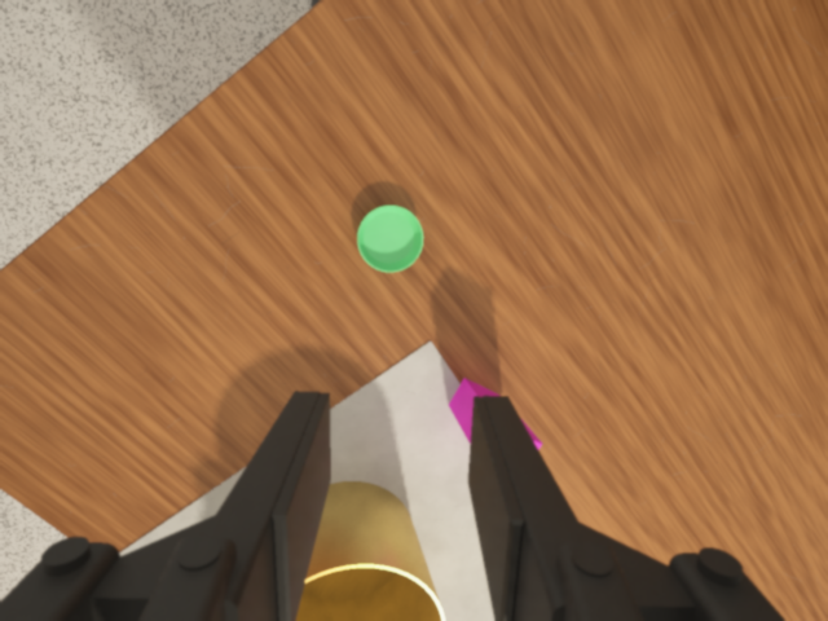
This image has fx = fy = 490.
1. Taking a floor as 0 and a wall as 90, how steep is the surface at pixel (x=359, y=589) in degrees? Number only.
1
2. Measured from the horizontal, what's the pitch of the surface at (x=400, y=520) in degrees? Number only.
86
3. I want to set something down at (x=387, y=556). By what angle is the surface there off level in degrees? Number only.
88
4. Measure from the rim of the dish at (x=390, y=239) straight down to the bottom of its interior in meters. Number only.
0.012
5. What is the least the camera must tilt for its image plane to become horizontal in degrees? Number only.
18
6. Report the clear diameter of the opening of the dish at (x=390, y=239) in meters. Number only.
0.053
